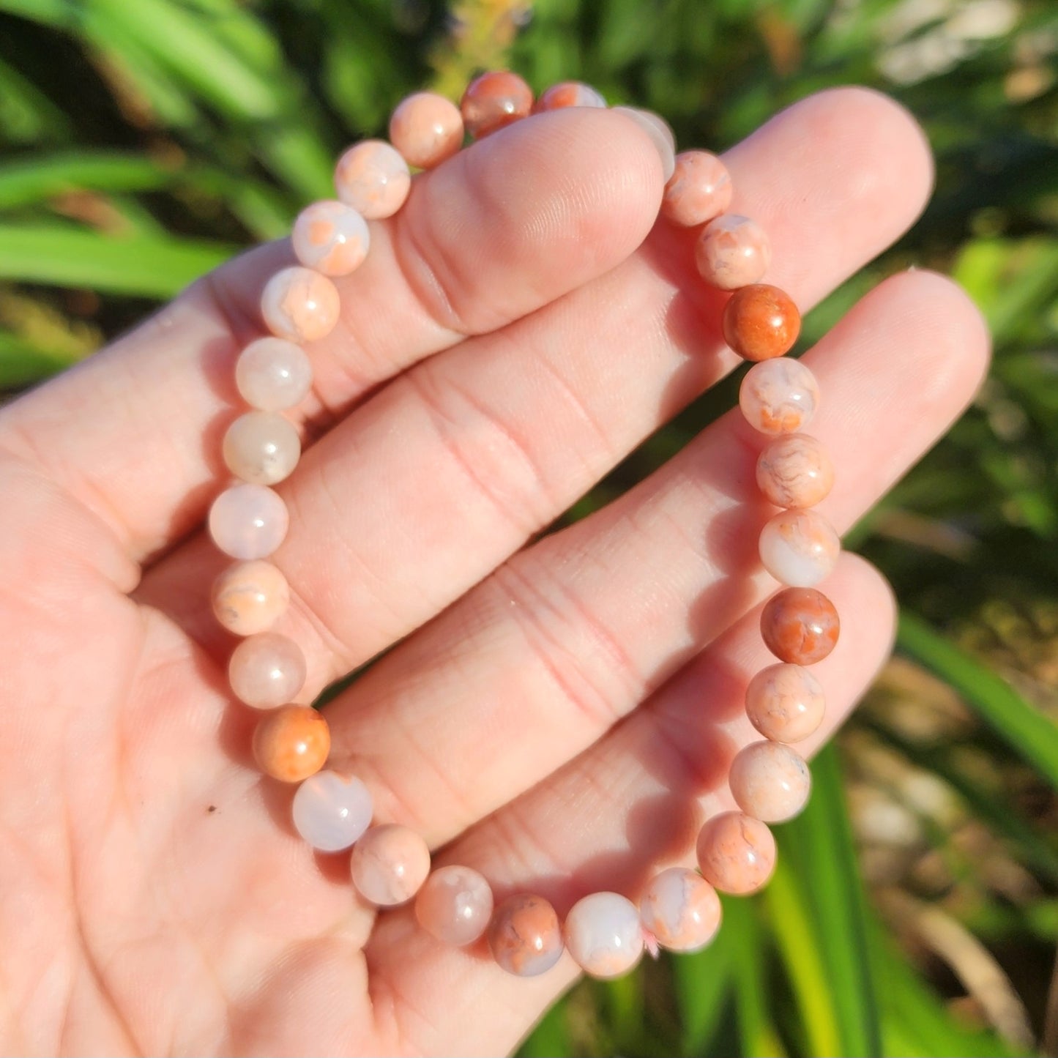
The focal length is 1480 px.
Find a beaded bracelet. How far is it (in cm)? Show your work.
Pixel: (781, 554)
Edges: (470, 85), (591, 974)
Apparent span = √((591 - 470)² + (974 - 85)²) = 897 px
True span ≈ 6.9 cm
Distance = focal length × true span / apparent span = 1480 × 6.9 / 897 = 11.4 cm
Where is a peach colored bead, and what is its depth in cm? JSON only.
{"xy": [735, 853], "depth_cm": 11.0}
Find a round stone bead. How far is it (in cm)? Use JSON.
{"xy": [604, 934], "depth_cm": 10.9}
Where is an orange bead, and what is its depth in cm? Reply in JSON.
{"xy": [761, 322], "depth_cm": 11.5}
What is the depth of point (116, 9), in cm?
12.9
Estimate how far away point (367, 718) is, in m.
0.118
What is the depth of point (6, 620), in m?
0.109
